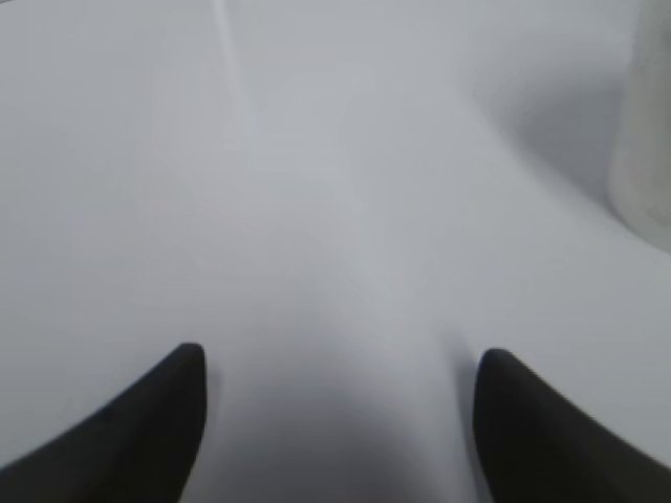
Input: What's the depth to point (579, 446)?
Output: 8.0cm.
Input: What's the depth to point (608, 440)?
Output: 8.2cm.
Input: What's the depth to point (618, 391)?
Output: 13.0cm.
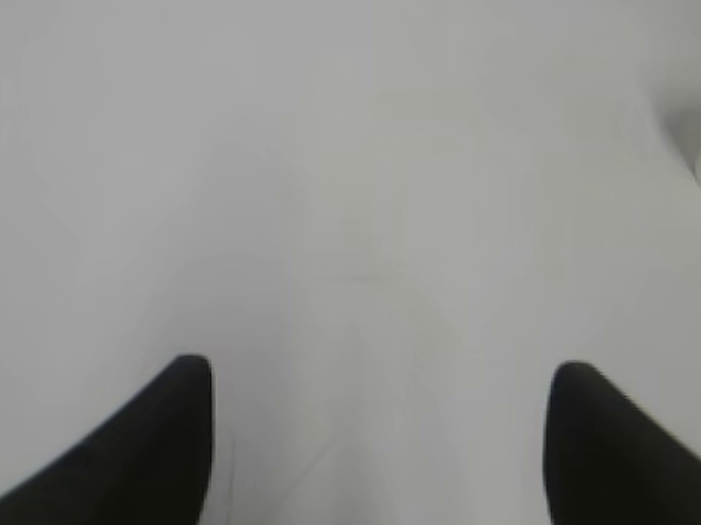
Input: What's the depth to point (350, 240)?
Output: 42.9cm.
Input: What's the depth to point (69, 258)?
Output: 42.0cm.
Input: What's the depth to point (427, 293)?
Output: 40.8cm.
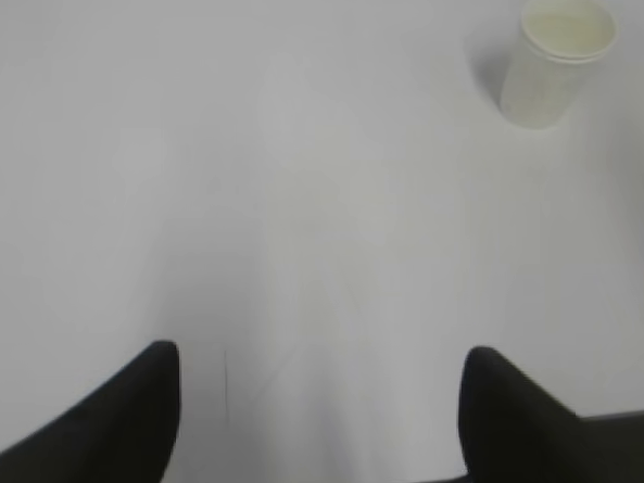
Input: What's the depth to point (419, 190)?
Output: 42.2cm.
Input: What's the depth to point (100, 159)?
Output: 44.4cm.
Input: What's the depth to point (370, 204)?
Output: 41.7cm.
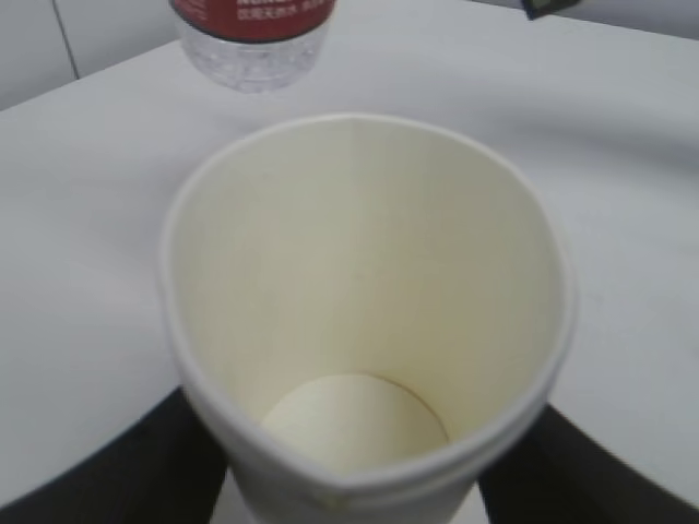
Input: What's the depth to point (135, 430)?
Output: 8.6cm.
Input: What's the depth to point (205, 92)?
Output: 44.6cm.
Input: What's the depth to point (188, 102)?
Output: 43.1cm.
